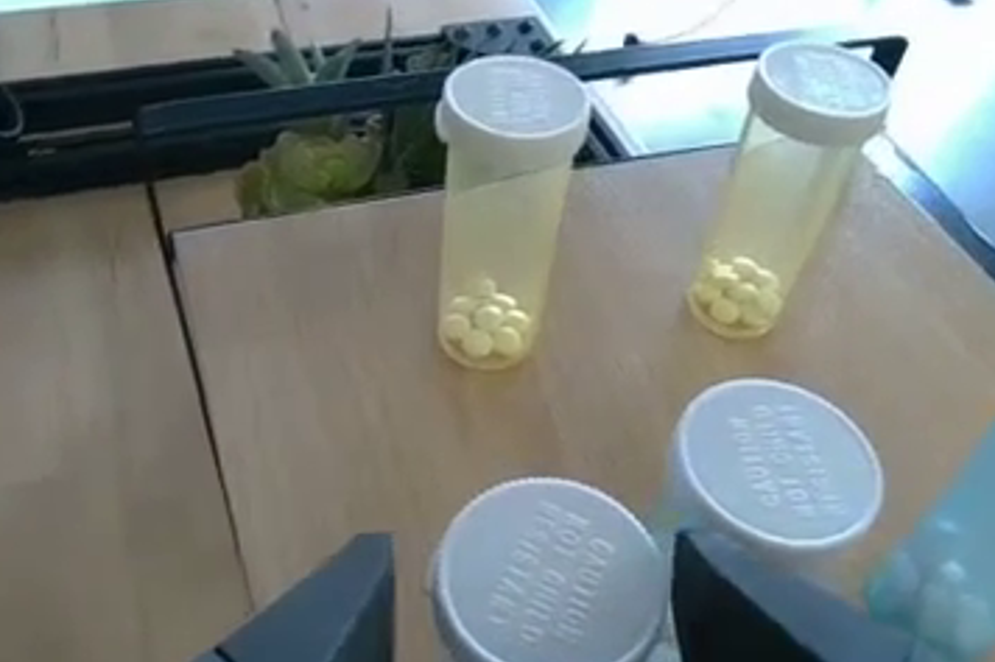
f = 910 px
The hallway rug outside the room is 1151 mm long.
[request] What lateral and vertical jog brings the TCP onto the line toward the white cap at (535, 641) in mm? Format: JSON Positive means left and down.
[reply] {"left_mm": 3, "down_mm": 1}
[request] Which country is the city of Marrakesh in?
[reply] Morocco
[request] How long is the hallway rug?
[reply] The hallway rug is 1151 mm long.
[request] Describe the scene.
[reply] Several pill bottles with white caps stand on a light wooden surface, and two of them clearly hold small round pale yellow pills. Dark gripper fingers reach in from the bottom edge around one of the nearer caps. Green succulent-like plants and a black bar are visible at the back, and part of a blue translucent object shows at the right.
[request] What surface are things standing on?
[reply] They are standing on a light wood-look surface.
